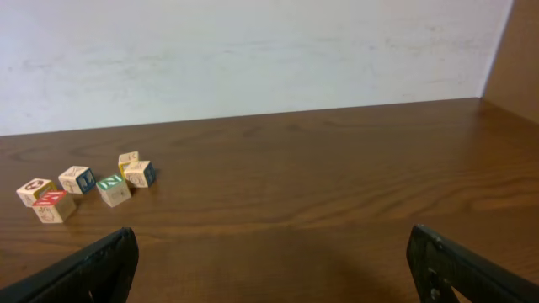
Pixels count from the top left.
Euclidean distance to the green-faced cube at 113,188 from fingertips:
34.1cm.
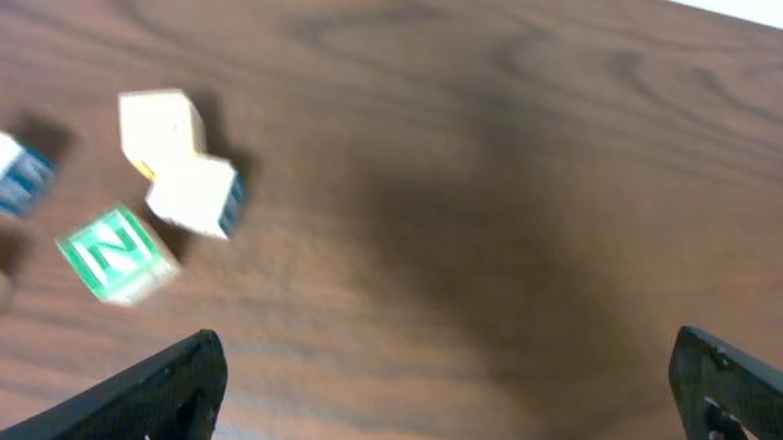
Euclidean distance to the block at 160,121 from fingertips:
20.0cm.
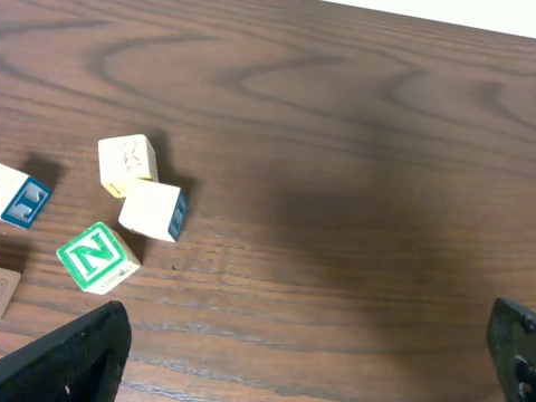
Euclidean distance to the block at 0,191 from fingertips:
22.0cm.
